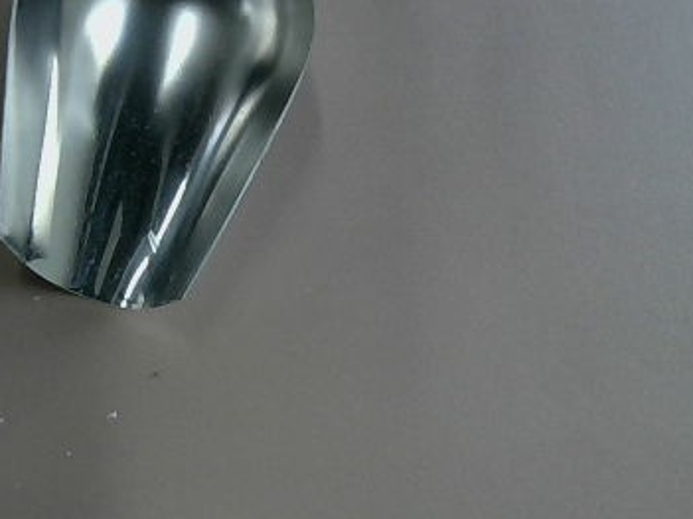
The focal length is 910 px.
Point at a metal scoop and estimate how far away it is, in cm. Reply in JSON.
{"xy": [164, 16], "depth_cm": 30.6}
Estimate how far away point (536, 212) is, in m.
0.336
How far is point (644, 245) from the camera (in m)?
0.336
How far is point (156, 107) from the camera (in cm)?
30.8
